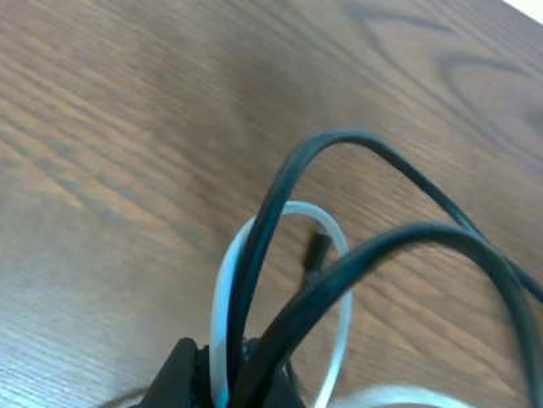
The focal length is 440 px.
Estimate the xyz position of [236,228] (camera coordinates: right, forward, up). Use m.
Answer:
(-0.026, 0.313, -0.018)

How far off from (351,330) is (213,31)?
25.1 cm

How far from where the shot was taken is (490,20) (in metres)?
0.439

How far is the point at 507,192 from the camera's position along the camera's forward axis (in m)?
0.407

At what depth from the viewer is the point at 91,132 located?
29.0cm

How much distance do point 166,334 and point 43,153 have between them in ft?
0.481

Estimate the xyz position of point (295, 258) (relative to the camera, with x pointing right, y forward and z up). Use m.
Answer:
(0.017, 0.325, -0.040)

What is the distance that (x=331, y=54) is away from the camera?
37.0 centimetres

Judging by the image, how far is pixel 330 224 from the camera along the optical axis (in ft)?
1.098

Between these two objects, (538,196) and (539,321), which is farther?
(538,196)

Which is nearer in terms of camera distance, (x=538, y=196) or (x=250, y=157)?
(x=250, y=157)

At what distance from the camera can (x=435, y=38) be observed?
412mm

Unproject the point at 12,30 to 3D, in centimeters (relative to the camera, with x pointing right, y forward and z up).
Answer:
(-17.9, 28.3, 12.1)

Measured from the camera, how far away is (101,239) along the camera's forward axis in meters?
0.279

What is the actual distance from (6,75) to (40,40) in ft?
0.116

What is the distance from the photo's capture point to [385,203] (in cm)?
36.1

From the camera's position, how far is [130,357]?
272mm

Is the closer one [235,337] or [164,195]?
[235,337]

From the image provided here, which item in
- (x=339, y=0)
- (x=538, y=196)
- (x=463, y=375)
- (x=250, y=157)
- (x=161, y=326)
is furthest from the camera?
(x=538, y=196)

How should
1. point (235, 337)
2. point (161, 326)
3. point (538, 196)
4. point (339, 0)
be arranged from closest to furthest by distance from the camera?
point (235, 337), point (161, 326), point (339, 0), point (538, 196)

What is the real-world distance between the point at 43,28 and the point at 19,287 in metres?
0.180

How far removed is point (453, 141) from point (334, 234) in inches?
5.81

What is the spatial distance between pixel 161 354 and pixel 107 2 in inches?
10.06
